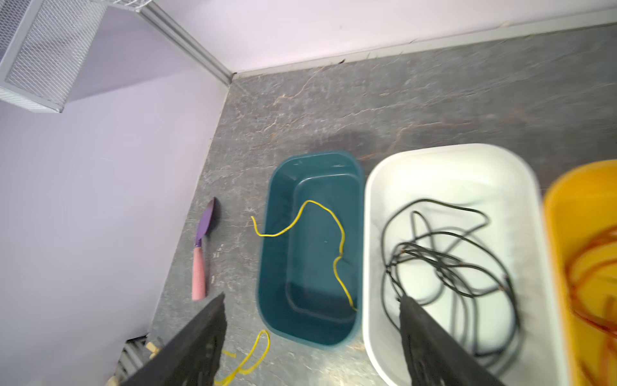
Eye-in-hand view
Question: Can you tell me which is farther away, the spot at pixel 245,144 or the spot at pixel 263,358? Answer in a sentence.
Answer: The spot at pixel 245,144 is farther.

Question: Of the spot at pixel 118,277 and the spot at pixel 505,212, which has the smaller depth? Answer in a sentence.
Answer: I'd say the spot at pixel 505,212.

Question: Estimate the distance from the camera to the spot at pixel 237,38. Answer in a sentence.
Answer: Its depth is about 51.4 cm.

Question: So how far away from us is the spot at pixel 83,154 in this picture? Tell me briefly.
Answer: Approximately 43.5 cm.

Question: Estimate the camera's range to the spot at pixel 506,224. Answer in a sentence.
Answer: I'd say 24.2 cm.

